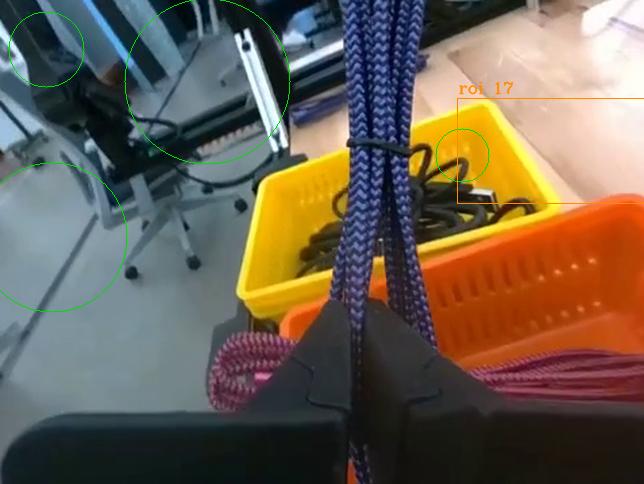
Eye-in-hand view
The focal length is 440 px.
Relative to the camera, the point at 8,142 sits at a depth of 5.11 meters.
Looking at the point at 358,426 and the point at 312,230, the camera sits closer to the point at 358,426.
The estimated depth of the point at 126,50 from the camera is 4.99 meters.
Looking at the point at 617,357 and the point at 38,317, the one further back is the point at 38,317.
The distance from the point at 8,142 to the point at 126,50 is 1.82 meters.
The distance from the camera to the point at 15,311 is 2.40 meters.
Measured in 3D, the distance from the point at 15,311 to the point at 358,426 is 2.91 meters.
